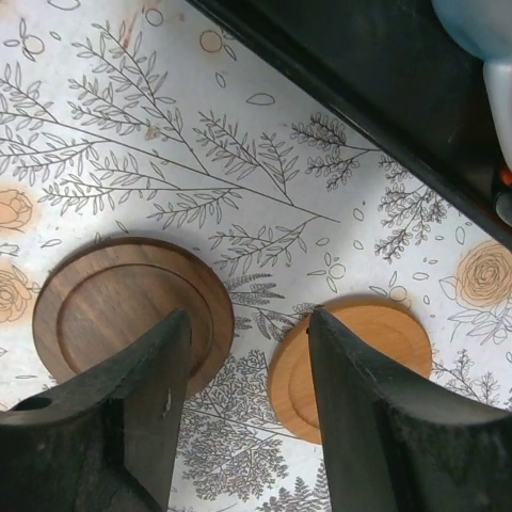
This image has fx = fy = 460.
Along the gripper's pointing direction, how far is the fingertip plane from the black tray at (x=365, y=52)? Report lengths in millimeters. Number only.
=> 104
do i go right to grab the black tray at (x=365, y=52)? True or false?
=> true
